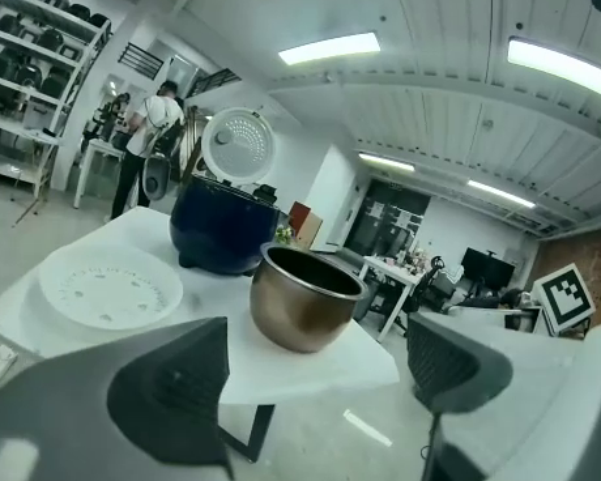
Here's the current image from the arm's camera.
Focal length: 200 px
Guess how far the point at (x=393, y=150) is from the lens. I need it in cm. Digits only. 350.2
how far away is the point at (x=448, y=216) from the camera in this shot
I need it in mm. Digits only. 4026
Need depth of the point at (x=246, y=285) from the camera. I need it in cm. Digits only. 50.3
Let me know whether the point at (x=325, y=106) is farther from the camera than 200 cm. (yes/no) yes
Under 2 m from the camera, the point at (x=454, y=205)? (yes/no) no
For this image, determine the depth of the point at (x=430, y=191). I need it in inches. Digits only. 163.1
